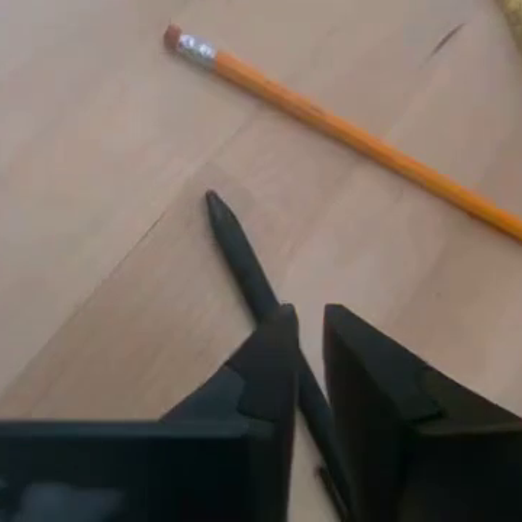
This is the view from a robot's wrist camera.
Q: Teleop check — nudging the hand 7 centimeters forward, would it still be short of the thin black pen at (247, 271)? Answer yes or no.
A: no
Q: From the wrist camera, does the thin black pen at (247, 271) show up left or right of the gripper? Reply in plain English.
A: The thin black pen at (247, 271) lies to the gripper's left.
